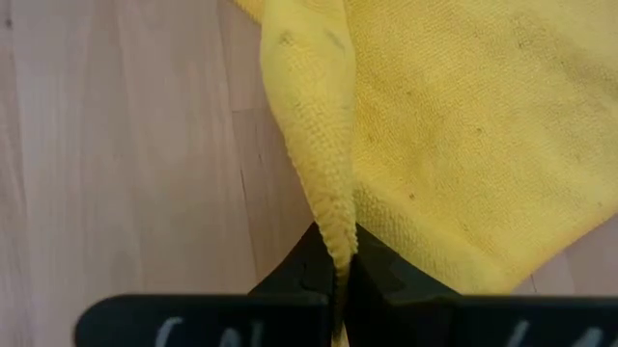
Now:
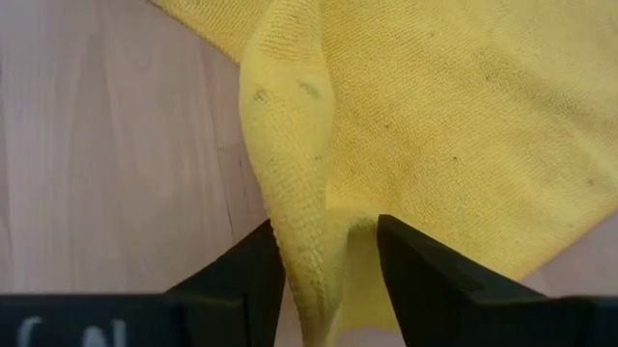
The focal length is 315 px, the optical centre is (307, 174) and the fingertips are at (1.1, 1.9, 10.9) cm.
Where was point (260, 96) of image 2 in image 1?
[285, 39]
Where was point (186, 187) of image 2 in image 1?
[200, 151]
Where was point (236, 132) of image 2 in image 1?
[251, 96]
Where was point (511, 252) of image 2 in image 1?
[535, 229]
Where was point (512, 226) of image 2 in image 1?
[536, 202]
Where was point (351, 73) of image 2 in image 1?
[375, 35]
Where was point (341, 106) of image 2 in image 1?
[362, 69]
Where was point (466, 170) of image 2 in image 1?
[491, 142]
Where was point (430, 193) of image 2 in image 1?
[451, 165]
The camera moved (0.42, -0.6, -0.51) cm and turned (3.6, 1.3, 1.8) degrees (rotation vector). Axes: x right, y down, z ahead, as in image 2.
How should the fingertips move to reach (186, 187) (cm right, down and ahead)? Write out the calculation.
Match in image 1: (200, 151)
Lens distortion: small
Without the rotation = (200, 151) rotated by (-3.6, -1.3, -1.8) degrees = (192, 174)
Parallax in y = 174 - 187 = -13 px
Pixels from centre = 174 - 174 = 0 px
Depth = (focal length · move down - pixels from centre · move ahead) / parallax = (315 · (-0.6) - 0 · (-0.51)) / (-13) = (-189 - 0) / (-13) = -189 / (-13) = 14.5 cm
Right of the camera = (x - centre x) · depth / focal length = (186 - 307) · 14.5 / 315 = -5.6 cm
Down from the camera = (y - centre y) · depth / focal length = (187 - 174) · 14.5 / 315 = 0.6 cm
Offset = (right, down, depth) - fingertips = (-5.6, 0.6, 14.5) - (1.1, 1.9, 10.9) = (-6.7, -1.3, 3.6) cm
Would closing now pinch that exact spot? no
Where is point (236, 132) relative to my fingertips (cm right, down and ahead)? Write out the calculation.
Match in image 1: (251, 96)
Lens distortion: small
Without the rotation = (251, 96) rotated by (-3.6, -1.3, -1.8) degrees = (242, 118)
Parallax in y = 118 - 132 = -14 px
Pixels from centre = 118 - 174 = -56 px
Depth = (focal length · move down - pixels from centre · move ahead) / parallax = (315 · (-0.6) - (-56) · (-0.51)) / (-14) = (-189 - 28.56) / (-14) = -217.56 / (-14) = 15.5 cm
Right of the camera = (x - centre x) · depth / focal length = (236 - 307) · 15.5 / 315 = -3.5 cm
Down from the camera = (y - centre y) · depth / focal length = (132 - 174) · 15.5 / 315 = -2.1 cm
Offset = (right, down, depth) - fingertips = (-3.5, -2.1, 15.5) - (1.1, 1.9, 10.9) = (-4.6, -4.0, 4.6) cm
Would closing now pinch that exact spot? no
